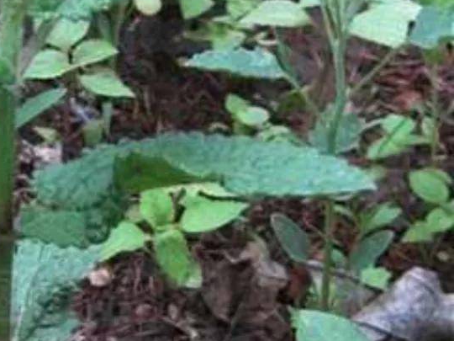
The straight-line distance between the textured green leaf at pixel 187,165 and the thick green stem at pixel 2,218 is 8.2 centimeters.
The segment joining the spot at pixel 161,232 and the spot at pixel 104,102 has a length of 13.7 centimeters.
In this image, the depth of the thick green stem at pixel 2,218 is roughly 91.8 centimeters.
In the real scene, the spot at pixel 71,7 and the spot at pixel 209,301 are separated by 29.3 centimeters, point to point.
The z-distance from the camera to the textured green leaf at pixel 187,165 is 87.2 centimeters.
The distance from the camera to the spot at pixel 104,102 is 123.8 centimeters.
